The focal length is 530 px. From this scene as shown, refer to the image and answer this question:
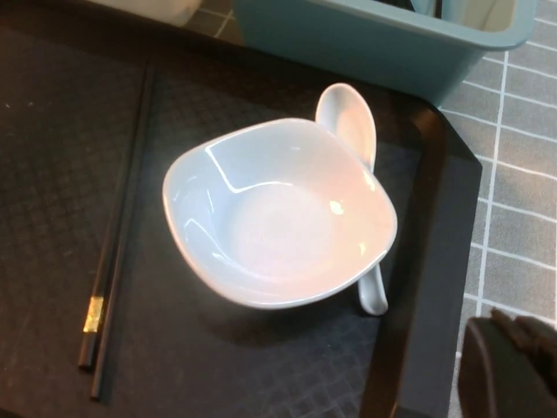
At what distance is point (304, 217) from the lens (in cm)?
34.1

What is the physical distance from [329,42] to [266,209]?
5.55 inches

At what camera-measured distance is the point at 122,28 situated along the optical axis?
44.5 centimetres

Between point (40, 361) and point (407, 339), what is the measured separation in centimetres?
19.5

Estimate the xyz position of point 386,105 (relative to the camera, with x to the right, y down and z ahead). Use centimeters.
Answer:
(8.7, -8.3, 41.9)

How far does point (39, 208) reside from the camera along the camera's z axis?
0.34 meters

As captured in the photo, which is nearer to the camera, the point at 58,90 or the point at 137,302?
the point at 137,302

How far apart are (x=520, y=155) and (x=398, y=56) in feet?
0.42

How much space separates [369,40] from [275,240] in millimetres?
162

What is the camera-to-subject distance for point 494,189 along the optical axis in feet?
1.27

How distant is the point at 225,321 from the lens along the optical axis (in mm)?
307

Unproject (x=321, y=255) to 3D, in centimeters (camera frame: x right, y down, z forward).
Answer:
(2.7, 2.8, 32.2)

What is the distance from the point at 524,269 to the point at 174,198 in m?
0.23

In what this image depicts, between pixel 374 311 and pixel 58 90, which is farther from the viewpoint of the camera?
pixel 58 90

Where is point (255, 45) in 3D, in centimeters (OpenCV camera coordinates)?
(-1.9, -13.2, 43.1)

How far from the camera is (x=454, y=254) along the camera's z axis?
30.9 centimetres

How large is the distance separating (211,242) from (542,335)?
0.25 metres

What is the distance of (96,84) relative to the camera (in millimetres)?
416

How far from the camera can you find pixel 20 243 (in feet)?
1.08

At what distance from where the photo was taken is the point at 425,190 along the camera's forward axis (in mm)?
360
